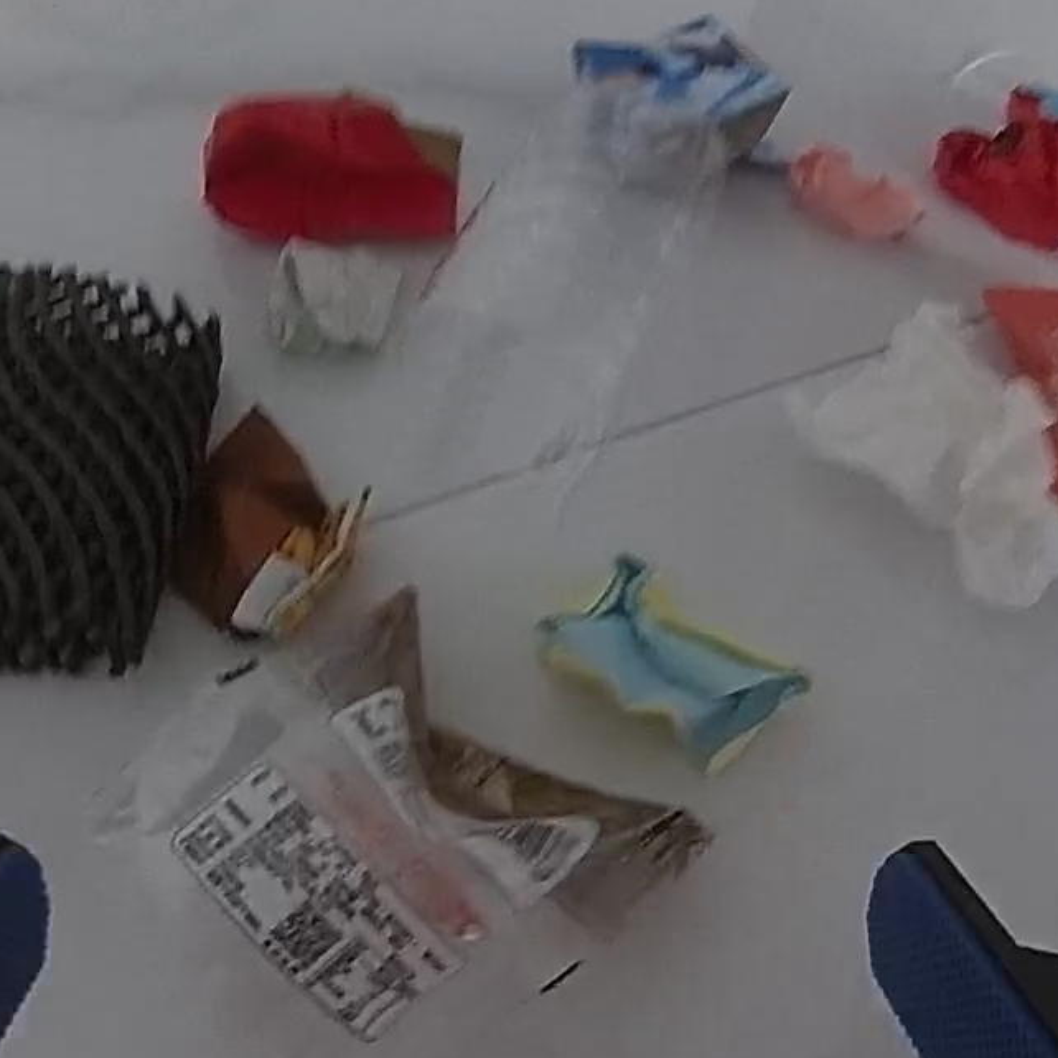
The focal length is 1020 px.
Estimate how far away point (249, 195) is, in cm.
31.1
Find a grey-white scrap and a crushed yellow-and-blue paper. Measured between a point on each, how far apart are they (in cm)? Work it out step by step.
Grey-white scrap: at (337, 297), depth ~ 28.8 cm
Crushed yellow-and-blue paper: at (666, 663), depth ~ 23.3 cm
Offset in the image plane ~ 13.2 cm
Depth offset = 28.8 - 23.3 = 5.5 cm
Straight-line distance = sqrt(offset in the image plane**2 + depth offset**2) = sqrt(13.2**2 + 5.5**2) = 14.3 cm
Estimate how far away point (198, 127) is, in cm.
36.1
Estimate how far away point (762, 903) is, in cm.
22.7
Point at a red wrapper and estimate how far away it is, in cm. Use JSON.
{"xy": [327, 167], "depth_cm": 29.9}
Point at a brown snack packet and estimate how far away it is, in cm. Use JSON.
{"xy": [269, 514], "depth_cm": 25.2}
